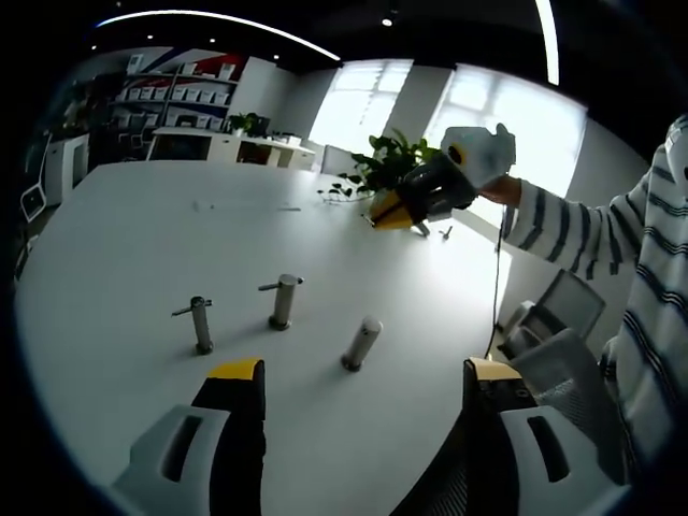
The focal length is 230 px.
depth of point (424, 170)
26.8 centimetres
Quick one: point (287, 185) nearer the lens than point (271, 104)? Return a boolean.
True
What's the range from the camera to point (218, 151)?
209.7 centimetres
